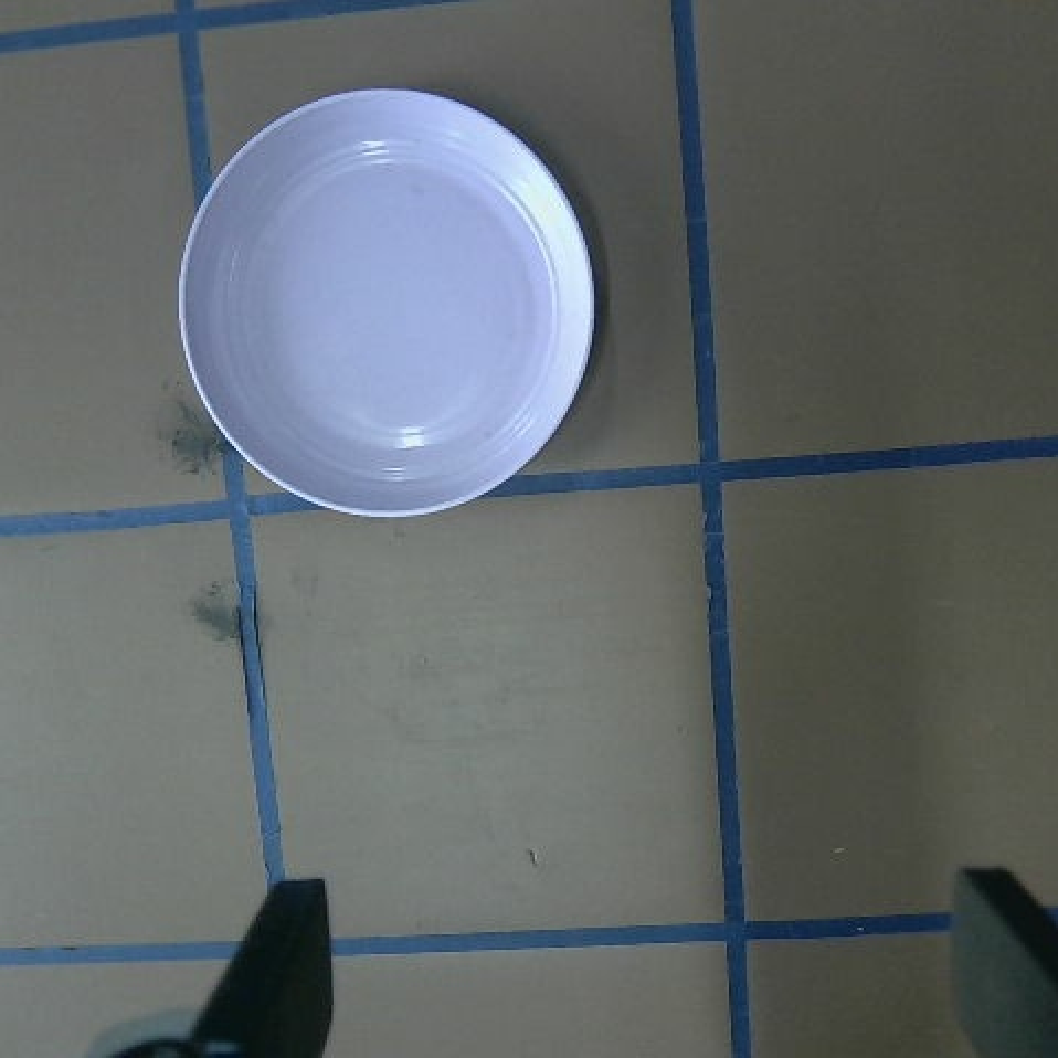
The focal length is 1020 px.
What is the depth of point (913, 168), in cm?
48.3
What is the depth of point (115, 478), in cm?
52.5
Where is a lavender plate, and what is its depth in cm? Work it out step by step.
Pixel: (387, 299)
Endpoints: (387, 89), (387, 515)
Size in the image = 515 - 89 = 426 px
Real size: about 19.8 cm
Depth = focal length * real size / size in the image = 1020 * 19.8 / 426 = 47.4 cm
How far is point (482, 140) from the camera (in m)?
0.476
